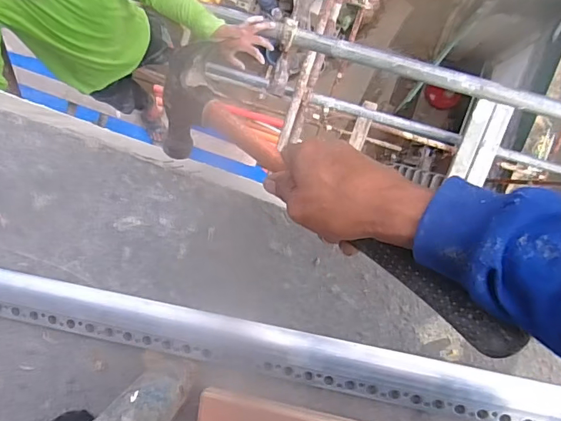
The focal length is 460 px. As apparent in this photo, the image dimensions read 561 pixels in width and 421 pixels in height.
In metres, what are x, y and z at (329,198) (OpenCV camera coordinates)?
(0.030, -0.007, 0.282)

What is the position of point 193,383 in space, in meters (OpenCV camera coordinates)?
(-0.085, 0.169, 0.447)

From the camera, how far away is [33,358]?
47.3cm

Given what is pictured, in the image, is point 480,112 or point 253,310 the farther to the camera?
point 480,112

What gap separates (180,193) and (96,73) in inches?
44.95

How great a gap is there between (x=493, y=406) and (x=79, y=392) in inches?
15.90

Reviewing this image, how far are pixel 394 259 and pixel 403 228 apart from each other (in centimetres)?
5.4

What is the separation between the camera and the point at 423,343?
423 millimetres

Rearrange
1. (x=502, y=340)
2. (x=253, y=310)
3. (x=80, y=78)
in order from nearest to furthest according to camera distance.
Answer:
(x=502, y=340)
(x=253, y=310)
(x=80, y=78)

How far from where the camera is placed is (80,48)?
1260 mm

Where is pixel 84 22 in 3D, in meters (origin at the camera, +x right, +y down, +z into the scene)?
(-0.501, -0.481, 1.168)

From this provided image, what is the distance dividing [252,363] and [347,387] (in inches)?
3.63

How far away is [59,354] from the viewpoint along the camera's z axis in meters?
0.467

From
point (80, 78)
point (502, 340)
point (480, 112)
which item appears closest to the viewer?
point (502, 340)

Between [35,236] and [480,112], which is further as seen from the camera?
[480,112]

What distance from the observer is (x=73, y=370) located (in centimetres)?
46.6

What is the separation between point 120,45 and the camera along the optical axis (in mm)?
1324

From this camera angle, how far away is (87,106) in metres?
2.383

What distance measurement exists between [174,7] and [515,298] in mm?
1189

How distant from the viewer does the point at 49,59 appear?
130.1cm

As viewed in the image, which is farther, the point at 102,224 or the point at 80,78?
the point at 80,78

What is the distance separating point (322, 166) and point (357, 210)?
4.0 cm

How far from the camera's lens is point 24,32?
1132mm
